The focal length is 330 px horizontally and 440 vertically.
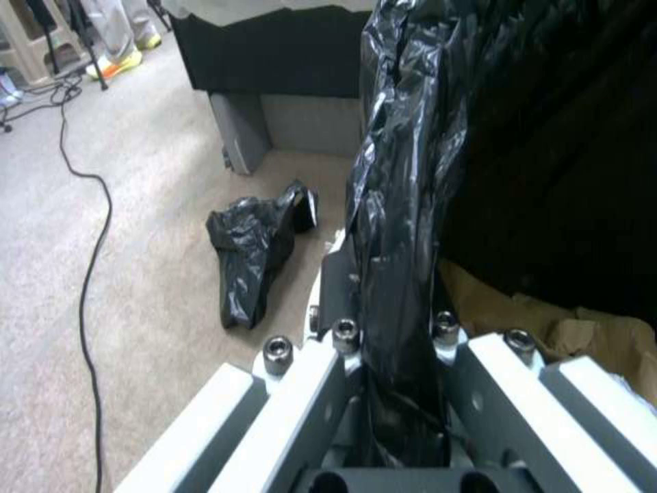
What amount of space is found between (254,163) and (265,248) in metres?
0.38

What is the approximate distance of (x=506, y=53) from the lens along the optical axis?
0.462ft

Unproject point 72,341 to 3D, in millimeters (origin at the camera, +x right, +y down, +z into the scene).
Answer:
(-487, 129, 636)

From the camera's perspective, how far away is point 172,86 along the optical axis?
1.38 m

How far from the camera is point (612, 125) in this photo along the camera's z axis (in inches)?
7.11

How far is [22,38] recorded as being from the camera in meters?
1.76

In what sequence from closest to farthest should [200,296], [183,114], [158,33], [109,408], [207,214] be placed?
[109,408]
[200,296]
[207,214]
[183,114]
[158,33]

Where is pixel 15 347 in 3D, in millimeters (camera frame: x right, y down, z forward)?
(-609, 141, 650)

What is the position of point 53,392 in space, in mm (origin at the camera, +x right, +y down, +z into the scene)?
(-473, 183, 574)

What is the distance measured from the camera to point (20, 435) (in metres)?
0.54

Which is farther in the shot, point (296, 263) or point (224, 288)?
point (296, 263)

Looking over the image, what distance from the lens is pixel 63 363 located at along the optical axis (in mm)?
607

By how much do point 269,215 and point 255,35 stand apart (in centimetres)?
26.5

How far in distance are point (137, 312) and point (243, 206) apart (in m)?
0.26

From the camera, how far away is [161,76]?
148.7cm

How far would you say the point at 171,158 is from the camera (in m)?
1.01

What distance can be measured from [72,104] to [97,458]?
143.6cm

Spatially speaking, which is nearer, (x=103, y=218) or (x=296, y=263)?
(x=296, y=263)

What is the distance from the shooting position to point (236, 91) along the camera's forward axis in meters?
0.74

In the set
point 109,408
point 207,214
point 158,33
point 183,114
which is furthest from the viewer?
point 158,33

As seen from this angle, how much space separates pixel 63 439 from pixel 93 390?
64mm

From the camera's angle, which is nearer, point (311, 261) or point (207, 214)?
point (311, 261)

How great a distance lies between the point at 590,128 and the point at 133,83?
174.2 cm
